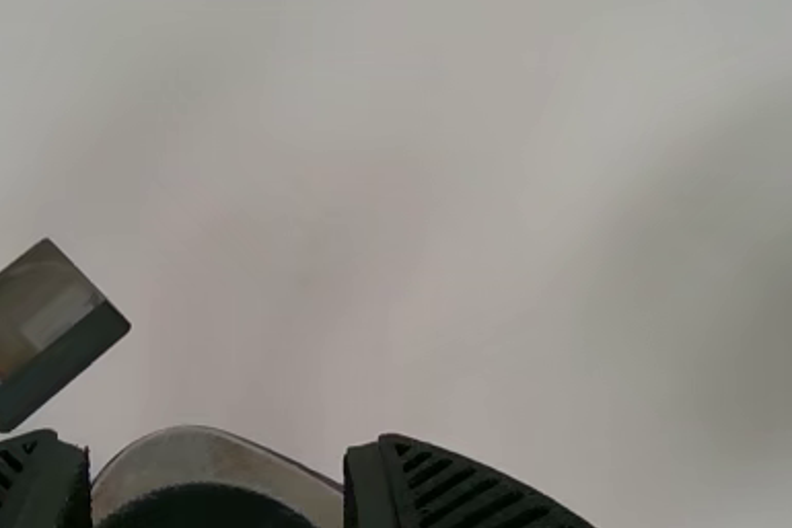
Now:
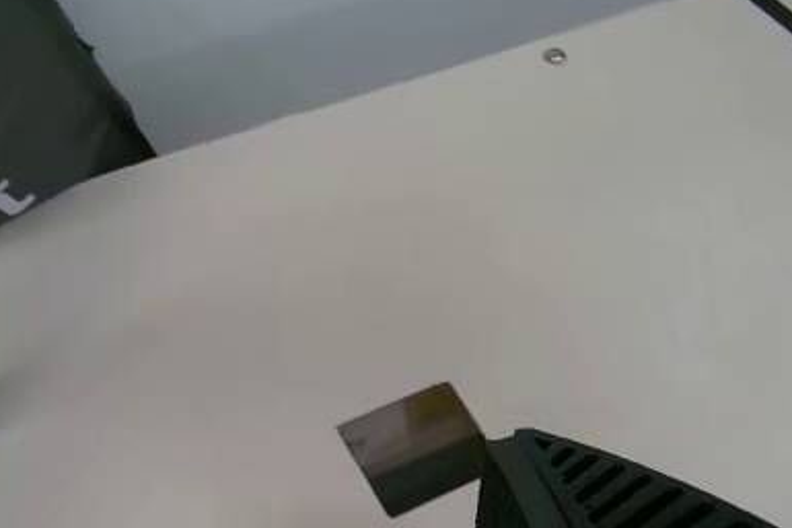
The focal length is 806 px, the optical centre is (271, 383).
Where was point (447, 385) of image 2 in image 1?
[48, 243]
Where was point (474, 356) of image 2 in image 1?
[82, 201]
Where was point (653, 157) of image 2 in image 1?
out of view
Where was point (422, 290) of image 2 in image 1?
[4, 132]
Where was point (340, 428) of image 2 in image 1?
out of view
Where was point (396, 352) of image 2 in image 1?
out of view
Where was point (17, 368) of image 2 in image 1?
out of view
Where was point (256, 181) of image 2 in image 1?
out of view
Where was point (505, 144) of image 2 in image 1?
out of view
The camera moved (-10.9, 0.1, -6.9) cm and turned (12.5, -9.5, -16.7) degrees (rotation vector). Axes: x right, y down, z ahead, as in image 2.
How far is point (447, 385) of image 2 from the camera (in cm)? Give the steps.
Match in image 1: (48, 243)
Lens distortion: small
Without the rotation = (48, 243) rotated by (-12.5, 9.5, 16.7) degrees = (210, 383)
Parallax in x = 210 - 447 = -237 px
Pixels from centre = 210 - 271 = -61 px
Depth = (focal length * move right - pixels from centre * move ahead) / parallax = (806 * (-10.9) - (-61) * (-6.9)) / (-237) = (-8785.4 - 420.9) / (-237) = -9206.3 / (-237) = 38.8 cm
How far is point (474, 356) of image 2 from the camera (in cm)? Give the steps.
Match in image 1: (82, 201)
Lens distortion: small
Without the rotation = (82, 201) rotated by (-12.5, 9.5, 16.7) degrees = (253, 354)
Parallax in x = 253 - 474 = -221 px
Pixels from centre = 253 - 271 = -18 px
Depth = (focal length * move right - pixels from centre * move ahead) / parallax = (806 * (-10.9) - (-18) * (-6.9)) / (-221) = (-8785.4 - 124.2) / (-221) = -8909.6 / (-221) = 40.3 cm
